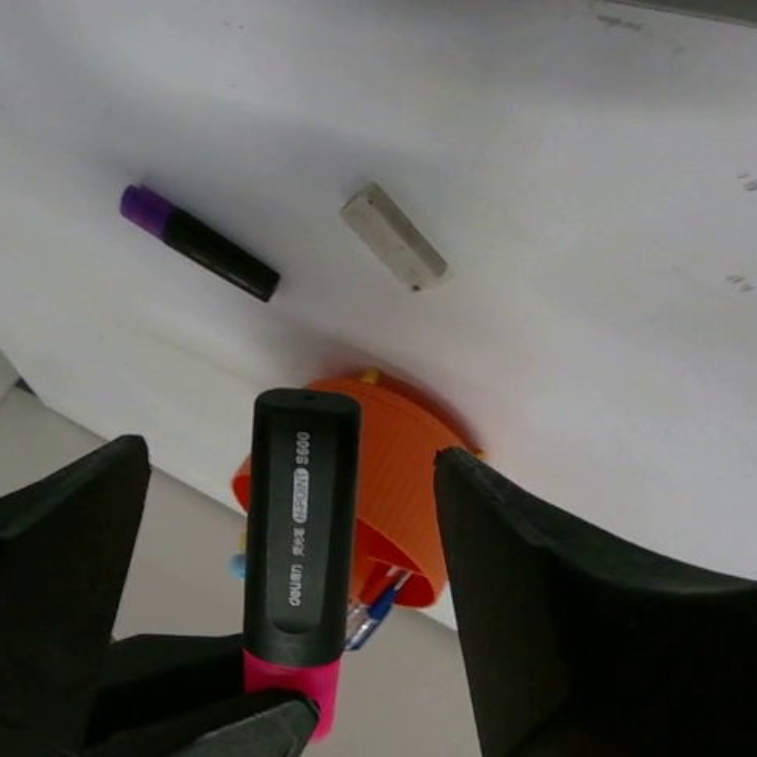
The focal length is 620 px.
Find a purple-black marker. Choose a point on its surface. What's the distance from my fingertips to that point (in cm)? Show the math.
Where the fingertips would meet: pixel (288, 453), depth ≈ 14.9 cm
Purple-black marker: pixel (175, 227), depth ≈ 36.1 cm
Ahead = object depth − fingertip depth = 36.1 − 14.9 = 21.2 cm
Right of the fingertips ≈ -7.5 cm
Down from the fingertips ≈ -10.8 cm
Total distance = √(ahead² + right² + down²) = √(21.2² + (-7.5)² + (-10.8)²) = 24.9 cm
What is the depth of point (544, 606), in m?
0.08
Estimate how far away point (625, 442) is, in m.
0.32
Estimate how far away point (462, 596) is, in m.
0.12
